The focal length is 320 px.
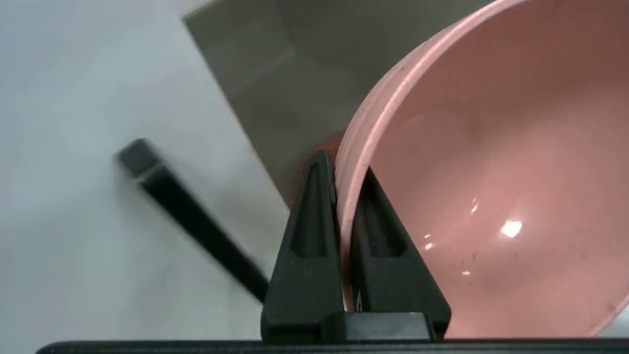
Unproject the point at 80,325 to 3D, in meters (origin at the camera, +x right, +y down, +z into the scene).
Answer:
(-0.087, 0.054, 0.120)

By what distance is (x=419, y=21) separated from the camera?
1.469ft

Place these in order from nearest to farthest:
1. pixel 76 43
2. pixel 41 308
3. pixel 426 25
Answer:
pixel 76 43
pixel 41 308
pixel 426 25

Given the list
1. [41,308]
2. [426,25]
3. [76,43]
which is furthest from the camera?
[426,25]

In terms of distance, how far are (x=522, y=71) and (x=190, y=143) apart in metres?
0.139

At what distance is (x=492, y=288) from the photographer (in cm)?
15.9

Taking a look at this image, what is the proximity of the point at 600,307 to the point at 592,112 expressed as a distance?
0.284 ft

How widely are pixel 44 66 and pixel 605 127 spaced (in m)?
0.209

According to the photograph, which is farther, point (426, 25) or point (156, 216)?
point (426, 25)

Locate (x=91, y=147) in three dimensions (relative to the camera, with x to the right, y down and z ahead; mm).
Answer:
(-71, -11, 104)

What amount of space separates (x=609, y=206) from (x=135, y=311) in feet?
0.716

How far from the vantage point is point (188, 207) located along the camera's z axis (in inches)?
4.73

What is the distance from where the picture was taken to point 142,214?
12.4 centimetres

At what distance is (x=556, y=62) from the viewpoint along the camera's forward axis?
13.0cm

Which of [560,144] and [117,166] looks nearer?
[117,166]

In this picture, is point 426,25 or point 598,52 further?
point 426,25

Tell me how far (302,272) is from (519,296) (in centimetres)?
13.8

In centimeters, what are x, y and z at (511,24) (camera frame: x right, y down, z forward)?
(7.0, -5.6, 11.2)

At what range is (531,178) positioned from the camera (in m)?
0.161

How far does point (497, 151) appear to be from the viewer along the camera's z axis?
15.9 centimetres

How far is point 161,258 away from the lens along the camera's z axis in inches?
5.36

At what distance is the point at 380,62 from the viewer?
1.737ft

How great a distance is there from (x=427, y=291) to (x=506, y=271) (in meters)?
0.120
